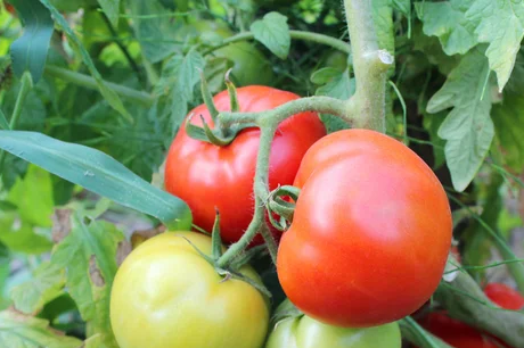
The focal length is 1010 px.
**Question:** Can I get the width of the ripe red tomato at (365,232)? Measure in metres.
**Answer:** About 0.079 metres.

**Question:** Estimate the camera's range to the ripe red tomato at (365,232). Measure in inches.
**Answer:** About 15.8 inches.

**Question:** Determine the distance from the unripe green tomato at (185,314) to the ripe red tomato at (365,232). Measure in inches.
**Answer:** About 3.9 inches.

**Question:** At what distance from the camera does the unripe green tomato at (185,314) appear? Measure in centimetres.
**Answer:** About 44.9 centimetres.

